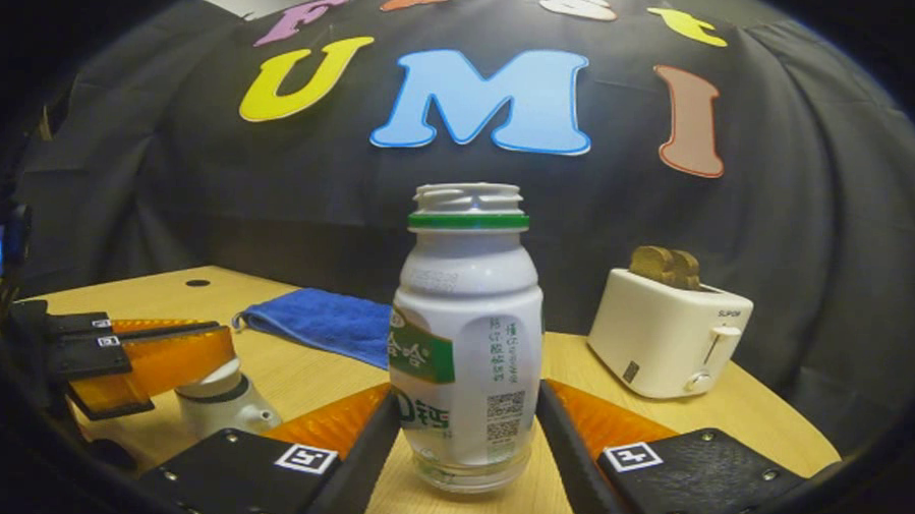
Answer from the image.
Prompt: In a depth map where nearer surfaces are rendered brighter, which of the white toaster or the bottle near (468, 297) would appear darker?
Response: the white toaster

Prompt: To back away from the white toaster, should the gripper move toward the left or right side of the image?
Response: left

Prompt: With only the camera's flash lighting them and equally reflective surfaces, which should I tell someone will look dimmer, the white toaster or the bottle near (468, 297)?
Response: the white toaster

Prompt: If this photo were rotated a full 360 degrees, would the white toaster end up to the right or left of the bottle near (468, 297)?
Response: right

